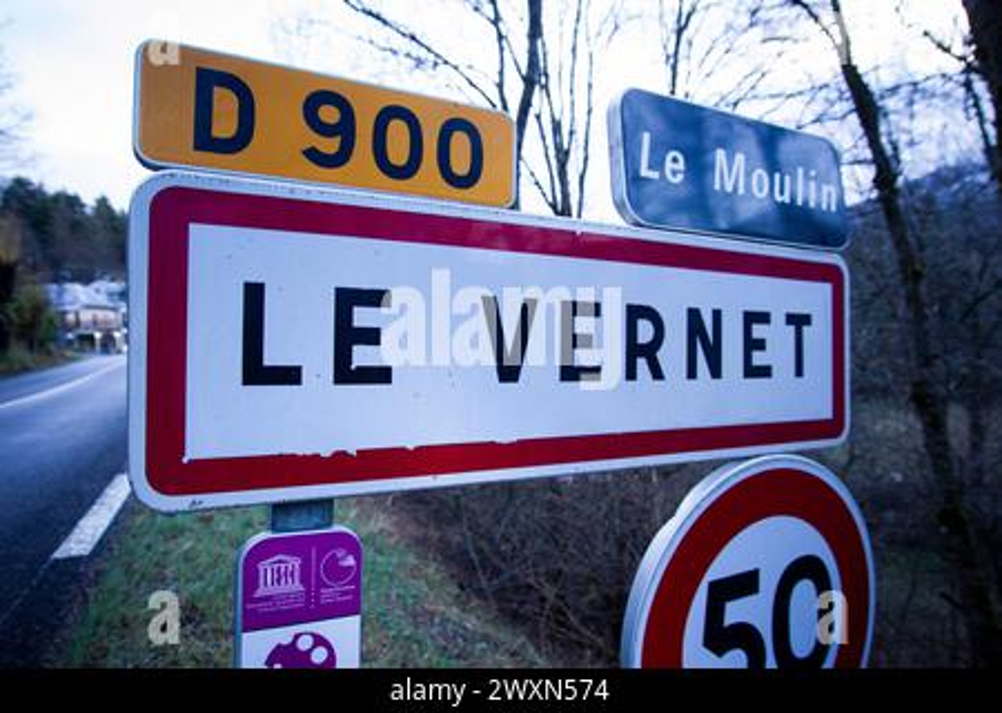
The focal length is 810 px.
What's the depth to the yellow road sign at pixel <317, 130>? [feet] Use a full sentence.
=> Measured from the camera, the yellow road sign at pixel <317, 130> is 4.4 ft away.
